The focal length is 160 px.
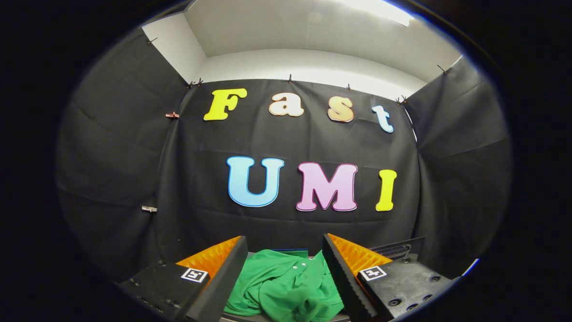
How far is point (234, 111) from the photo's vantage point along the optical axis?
102.7cm

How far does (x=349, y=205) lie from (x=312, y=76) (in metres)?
1.267

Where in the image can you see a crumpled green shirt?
[286,289]

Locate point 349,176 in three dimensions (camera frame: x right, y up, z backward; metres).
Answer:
(0.408, -0.114, -0.934)

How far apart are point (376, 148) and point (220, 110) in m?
1.203

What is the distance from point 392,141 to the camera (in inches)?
41.24

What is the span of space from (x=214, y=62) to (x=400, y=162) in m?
2.166

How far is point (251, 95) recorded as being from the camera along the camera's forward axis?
1080 millimetres

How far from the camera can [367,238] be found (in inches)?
31.77

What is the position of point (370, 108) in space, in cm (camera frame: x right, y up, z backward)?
(73.4, 53.8, -112.9)

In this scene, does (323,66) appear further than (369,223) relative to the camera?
Yes

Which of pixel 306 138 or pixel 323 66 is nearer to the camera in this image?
pixel 306 138

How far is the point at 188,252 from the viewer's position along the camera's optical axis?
71.9 cm

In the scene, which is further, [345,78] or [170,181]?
[345,78]

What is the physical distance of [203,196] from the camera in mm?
847

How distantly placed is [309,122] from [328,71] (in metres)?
0.792

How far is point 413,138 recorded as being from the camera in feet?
3.533

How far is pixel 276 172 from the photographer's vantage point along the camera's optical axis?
925mm
